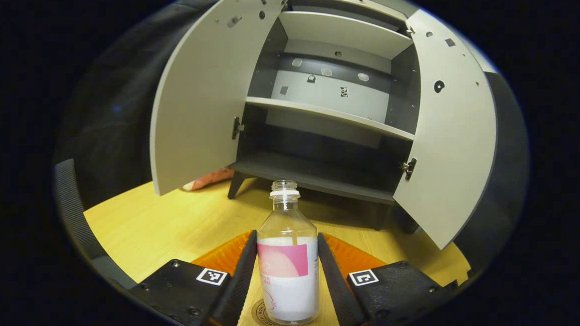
- How far away does the spot located at (x=169, y=225) sit from the point where this was shot? I need it in centimetres. A rough figure will do.
- 27 cm
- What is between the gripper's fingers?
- A clear bottle with a pink and white label is between the gripper's fingers.
- Depth of the cabinet located at (x=329, y=115) from the viewer? I need it in centimetres. A rough figure will do.
- 35 cm
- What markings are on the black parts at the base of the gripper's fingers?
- Black-and-white square markers
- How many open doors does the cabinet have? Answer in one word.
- Two
